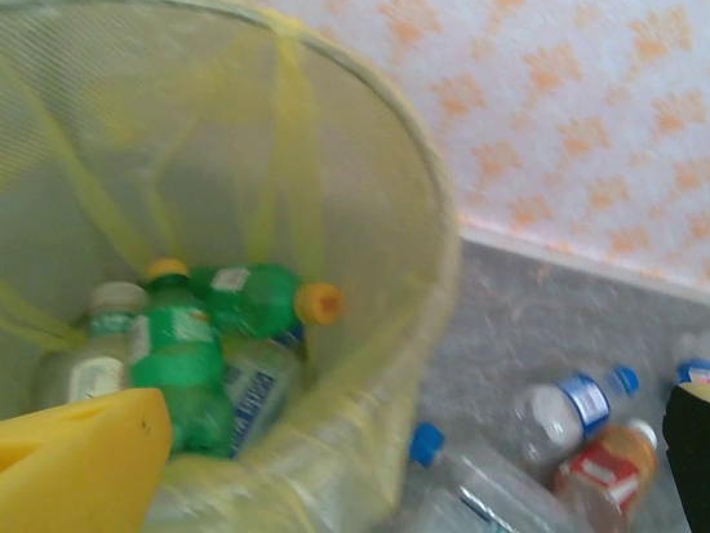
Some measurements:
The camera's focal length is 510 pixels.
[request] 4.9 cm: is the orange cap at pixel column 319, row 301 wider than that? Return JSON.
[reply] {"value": false}
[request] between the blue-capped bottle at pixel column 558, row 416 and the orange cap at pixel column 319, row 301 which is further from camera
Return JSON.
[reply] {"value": "blue-capped bottle"}
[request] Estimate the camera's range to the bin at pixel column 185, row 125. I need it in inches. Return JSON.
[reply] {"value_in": 13.0}
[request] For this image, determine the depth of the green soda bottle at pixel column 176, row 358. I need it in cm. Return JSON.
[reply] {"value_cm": 32.8}
